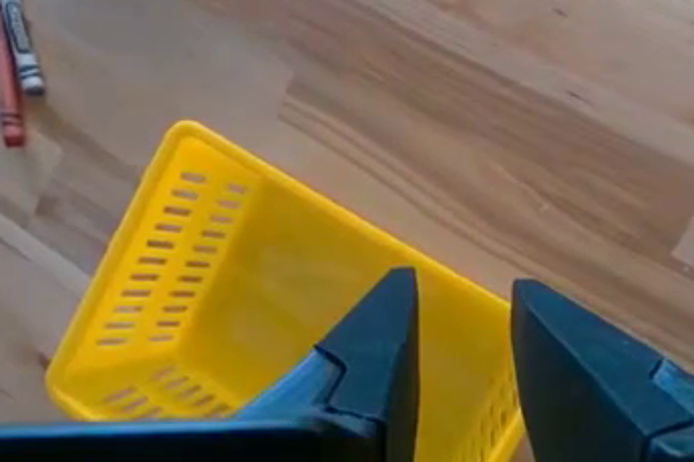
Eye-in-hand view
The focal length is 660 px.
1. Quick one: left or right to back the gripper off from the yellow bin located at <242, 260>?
right
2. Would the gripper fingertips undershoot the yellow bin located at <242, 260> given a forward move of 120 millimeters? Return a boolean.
True
